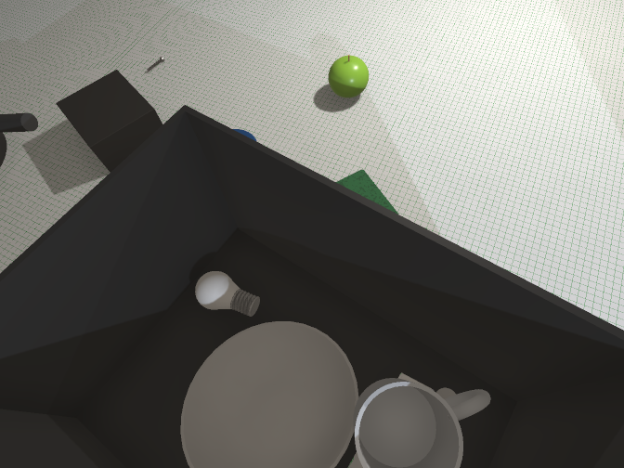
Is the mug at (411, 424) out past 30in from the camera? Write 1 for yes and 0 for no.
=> 0
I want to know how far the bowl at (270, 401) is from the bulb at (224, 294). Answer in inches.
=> It's about 5.0in.
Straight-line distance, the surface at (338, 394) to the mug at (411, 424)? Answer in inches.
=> Around 3.2in, point to point.
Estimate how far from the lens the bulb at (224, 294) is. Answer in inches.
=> It's roughly 18.0in from the lens.
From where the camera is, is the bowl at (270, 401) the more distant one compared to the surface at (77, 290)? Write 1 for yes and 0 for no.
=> 1
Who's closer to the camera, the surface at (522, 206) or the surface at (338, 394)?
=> The surface at (338, 394), by the look of it.
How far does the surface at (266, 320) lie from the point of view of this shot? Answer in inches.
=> Roughly 18.8in.
